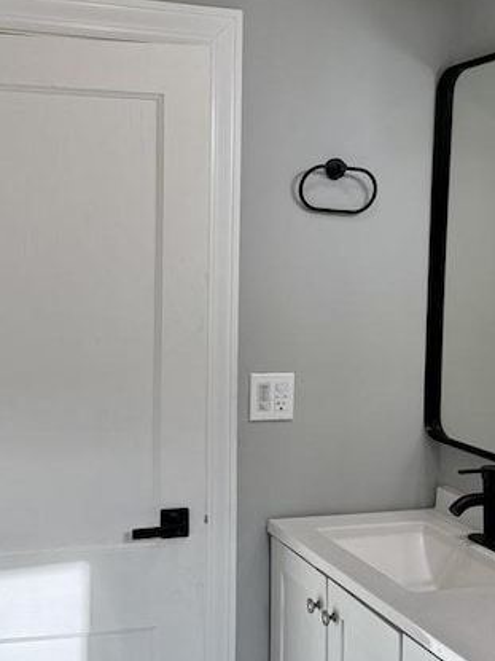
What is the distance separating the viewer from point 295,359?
243 centimetres

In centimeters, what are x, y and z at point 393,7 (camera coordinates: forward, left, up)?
(248, -37, 82)

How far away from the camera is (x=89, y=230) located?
2192 mm

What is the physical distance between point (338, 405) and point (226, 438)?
0.32 meters

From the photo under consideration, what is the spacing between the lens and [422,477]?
8.50ft

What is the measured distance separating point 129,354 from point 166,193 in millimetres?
382

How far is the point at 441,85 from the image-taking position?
8.21 feet

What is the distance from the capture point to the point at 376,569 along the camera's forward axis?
218 centimetres

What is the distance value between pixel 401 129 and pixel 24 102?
96 cm

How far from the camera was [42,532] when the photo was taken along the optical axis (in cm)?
220

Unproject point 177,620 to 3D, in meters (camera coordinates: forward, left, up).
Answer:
(2.33, 0.17, -0.69)

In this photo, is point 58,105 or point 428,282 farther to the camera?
point 428,282

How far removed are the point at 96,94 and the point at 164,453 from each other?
841 mm

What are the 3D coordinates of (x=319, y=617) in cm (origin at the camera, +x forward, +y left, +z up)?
(219, -16, -64)

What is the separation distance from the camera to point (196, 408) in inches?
91.1

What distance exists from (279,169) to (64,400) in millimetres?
761

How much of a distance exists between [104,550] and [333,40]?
4.44 feet

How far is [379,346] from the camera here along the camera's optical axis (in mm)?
2515

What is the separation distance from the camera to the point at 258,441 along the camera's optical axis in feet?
7.91
